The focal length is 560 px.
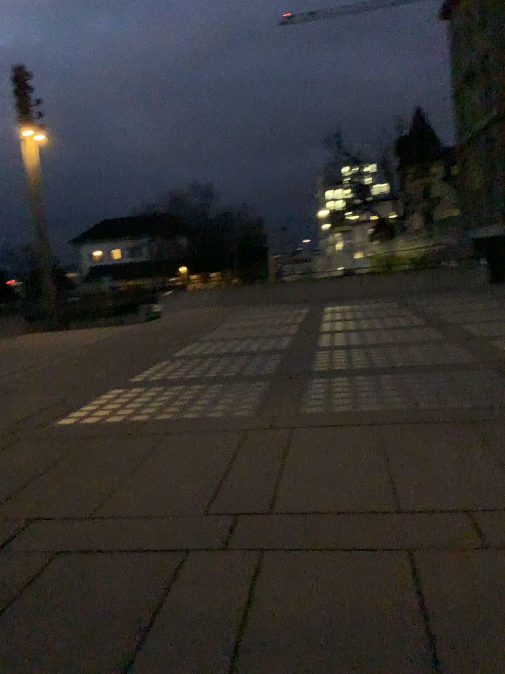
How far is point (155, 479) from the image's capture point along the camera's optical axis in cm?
399

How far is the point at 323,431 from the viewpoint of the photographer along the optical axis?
4.72 metres

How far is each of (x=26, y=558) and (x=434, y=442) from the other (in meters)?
2.87

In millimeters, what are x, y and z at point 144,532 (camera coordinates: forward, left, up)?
(3186, 606, -1147)

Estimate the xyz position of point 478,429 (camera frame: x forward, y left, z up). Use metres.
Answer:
(4.43, -1.80, -0.79)

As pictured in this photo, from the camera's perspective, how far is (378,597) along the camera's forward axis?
2410 millimetres

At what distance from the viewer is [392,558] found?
270cm

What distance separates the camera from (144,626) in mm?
2338

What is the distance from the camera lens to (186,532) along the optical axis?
3.14 metres

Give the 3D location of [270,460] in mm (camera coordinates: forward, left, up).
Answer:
(4148, -145, -968)

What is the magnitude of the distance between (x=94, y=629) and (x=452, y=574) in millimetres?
1580

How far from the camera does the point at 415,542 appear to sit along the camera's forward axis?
2.83 m

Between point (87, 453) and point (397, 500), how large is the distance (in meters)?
2.63

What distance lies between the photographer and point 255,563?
276 centimetres

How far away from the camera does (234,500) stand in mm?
3516

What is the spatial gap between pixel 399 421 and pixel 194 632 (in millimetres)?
2989
